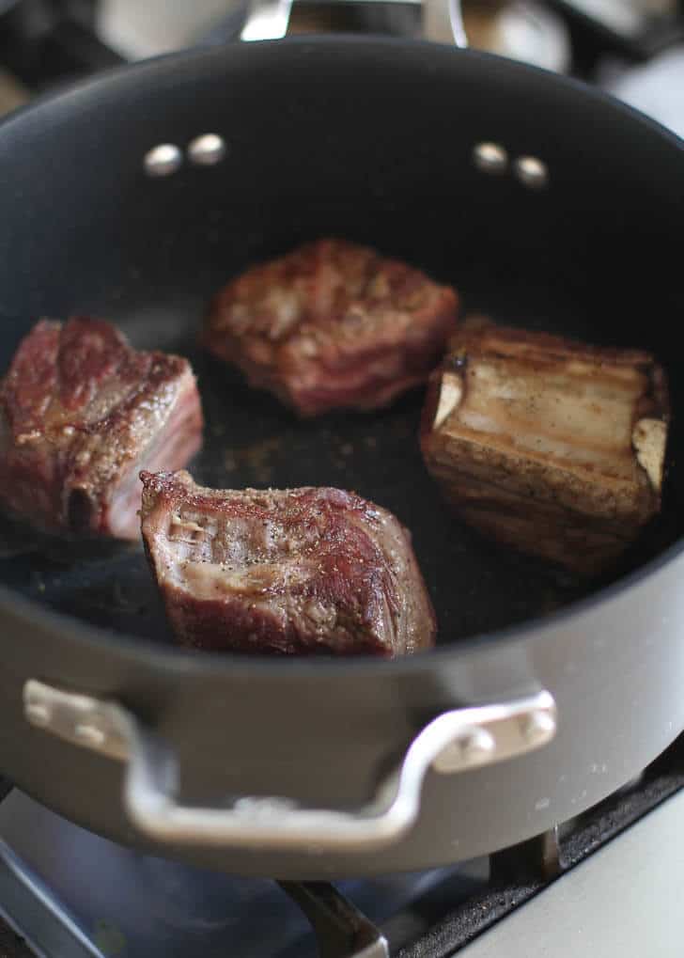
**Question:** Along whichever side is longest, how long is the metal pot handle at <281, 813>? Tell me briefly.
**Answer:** I'd put the metal pot handle at <281, 813> at 5.2 inches.

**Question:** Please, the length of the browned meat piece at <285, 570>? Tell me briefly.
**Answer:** Around 3.8 inches, longest side.

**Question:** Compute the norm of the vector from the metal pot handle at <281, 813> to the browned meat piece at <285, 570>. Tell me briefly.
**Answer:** Just about 5.2 inches.

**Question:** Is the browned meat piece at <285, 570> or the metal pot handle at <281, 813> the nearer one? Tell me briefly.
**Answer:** The metal pot handle is nearer.

